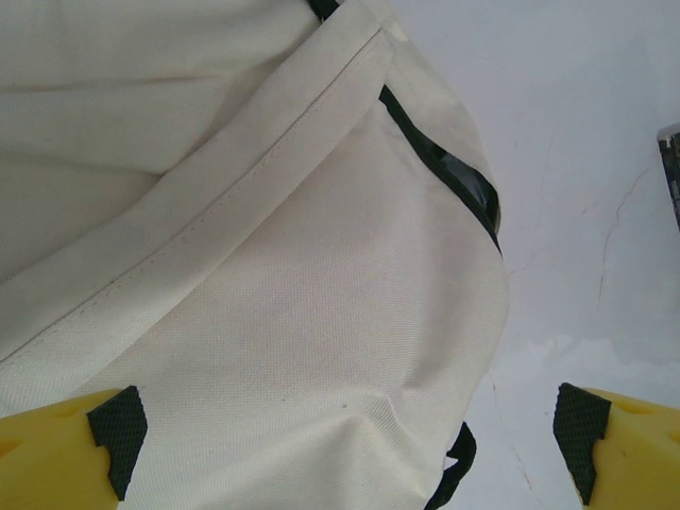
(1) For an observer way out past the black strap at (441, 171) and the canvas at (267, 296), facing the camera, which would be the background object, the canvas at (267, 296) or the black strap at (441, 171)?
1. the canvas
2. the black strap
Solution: 1
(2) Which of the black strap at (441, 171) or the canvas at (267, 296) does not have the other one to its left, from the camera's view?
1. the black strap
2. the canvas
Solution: 2
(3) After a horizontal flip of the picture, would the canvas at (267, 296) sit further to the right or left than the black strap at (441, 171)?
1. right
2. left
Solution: 1
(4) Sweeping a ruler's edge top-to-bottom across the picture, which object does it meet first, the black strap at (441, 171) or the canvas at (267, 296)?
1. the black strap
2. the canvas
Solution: 1
